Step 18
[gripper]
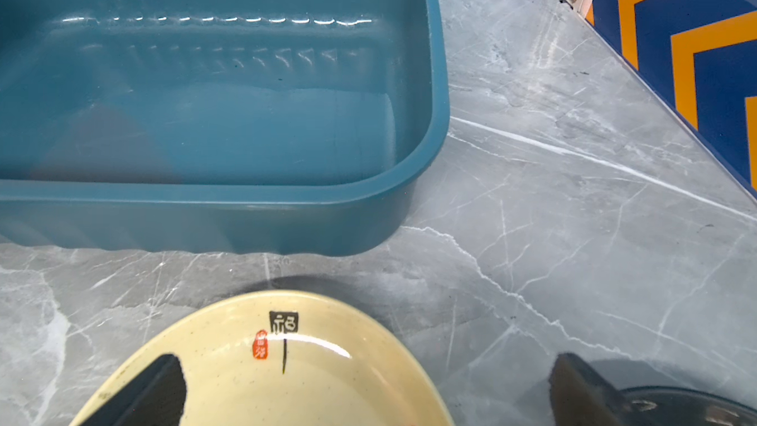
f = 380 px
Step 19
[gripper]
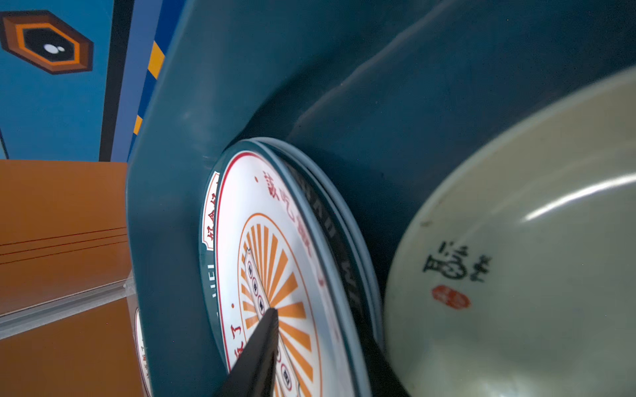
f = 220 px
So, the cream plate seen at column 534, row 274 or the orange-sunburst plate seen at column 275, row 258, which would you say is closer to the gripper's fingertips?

the orange-sunburst plate

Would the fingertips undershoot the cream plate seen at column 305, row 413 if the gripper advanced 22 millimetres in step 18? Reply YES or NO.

YES

